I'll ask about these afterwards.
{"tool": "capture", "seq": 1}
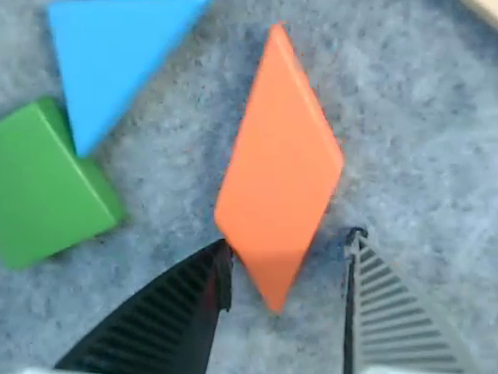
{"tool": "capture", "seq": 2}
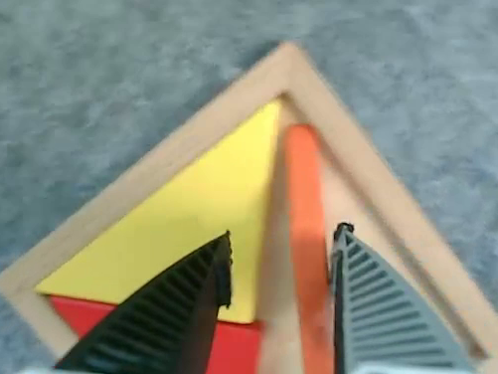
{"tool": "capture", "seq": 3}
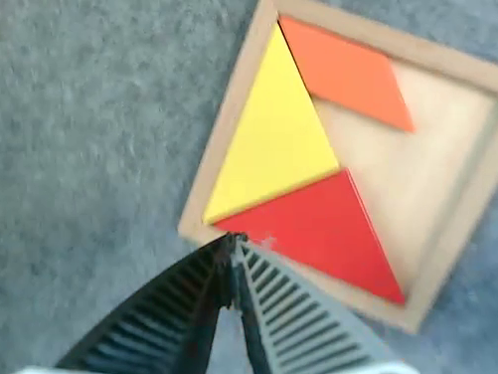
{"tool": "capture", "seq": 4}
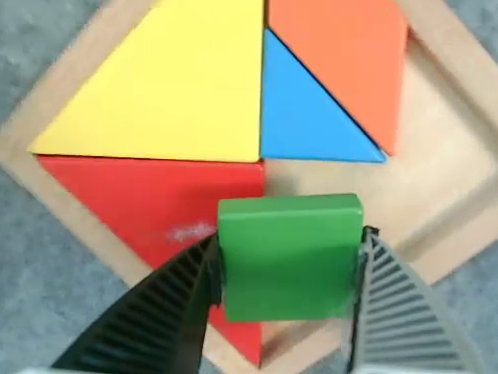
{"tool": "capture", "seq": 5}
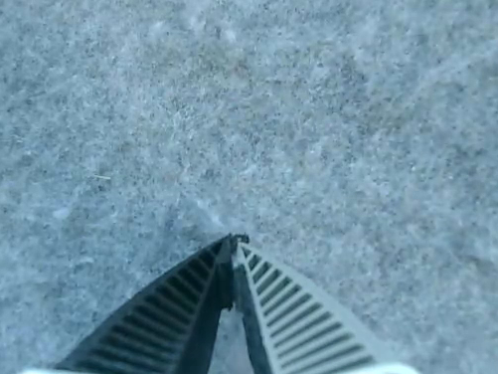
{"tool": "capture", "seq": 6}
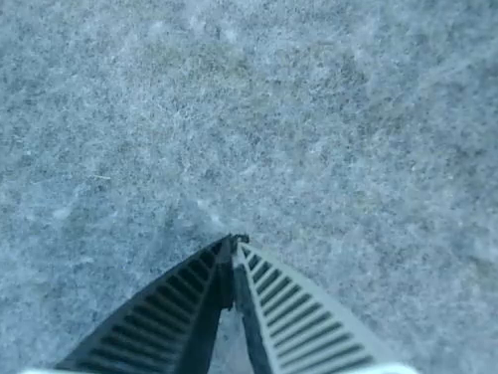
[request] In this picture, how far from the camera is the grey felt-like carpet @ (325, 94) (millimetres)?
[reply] 135
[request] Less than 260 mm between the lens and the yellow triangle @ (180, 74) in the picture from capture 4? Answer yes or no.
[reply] Yes.
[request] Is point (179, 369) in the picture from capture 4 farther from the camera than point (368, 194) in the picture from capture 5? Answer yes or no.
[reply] No.
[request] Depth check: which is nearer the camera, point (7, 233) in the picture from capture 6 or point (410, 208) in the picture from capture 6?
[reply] point (410, 208) in the picture from capture 6
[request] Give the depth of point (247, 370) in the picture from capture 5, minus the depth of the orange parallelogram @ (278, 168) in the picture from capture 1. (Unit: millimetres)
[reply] 27
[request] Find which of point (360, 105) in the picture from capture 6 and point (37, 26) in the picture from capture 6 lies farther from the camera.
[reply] point (37, 26) in the picture from capture 6
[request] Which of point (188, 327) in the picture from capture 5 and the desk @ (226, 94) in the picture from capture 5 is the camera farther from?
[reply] desk @ (226, 94) in the picture from capture 5
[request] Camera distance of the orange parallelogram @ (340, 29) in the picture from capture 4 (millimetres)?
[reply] 116
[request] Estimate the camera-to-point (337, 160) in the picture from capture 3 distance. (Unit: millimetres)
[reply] 200
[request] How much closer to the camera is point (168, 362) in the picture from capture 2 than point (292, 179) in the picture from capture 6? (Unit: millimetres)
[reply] 50
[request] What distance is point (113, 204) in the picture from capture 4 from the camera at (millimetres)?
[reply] 137
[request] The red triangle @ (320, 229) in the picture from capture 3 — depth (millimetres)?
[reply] 206
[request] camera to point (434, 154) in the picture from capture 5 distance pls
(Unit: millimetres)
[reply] 128
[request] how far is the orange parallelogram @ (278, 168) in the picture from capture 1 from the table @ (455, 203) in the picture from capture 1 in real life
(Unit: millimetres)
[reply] 48
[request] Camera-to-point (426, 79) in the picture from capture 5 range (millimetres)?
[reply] 130
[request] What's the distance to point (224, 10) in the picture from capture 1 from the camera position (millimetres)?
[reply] 100
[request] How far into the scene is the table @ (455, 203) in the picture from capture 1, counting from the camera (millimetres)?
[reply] 117
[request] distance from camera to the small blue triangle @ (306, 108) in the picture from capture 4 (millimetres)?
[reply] 122
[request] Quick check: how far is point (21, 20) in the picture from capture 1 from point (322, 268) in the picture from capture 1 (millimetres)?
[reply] 99
